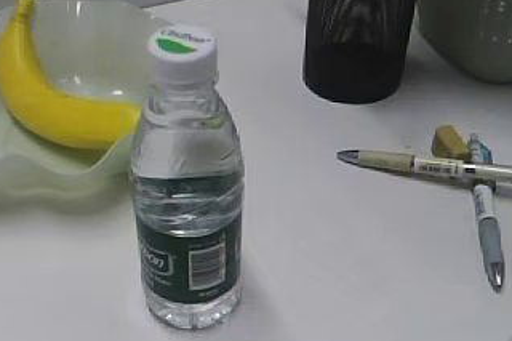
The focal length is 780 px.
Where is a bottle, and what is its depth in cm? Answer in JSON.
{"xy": [188, 160], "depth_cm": 37.0}
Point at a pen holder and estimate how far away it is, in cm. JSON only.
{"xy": [362, 8], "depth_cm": 54.9}
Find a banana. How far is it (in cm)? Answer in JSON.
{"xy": [77, 122], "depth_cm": 53.7}
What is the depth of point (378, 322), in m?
0.452
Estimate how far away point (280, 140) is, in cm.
57.3
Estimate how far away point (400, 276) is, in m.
0.476
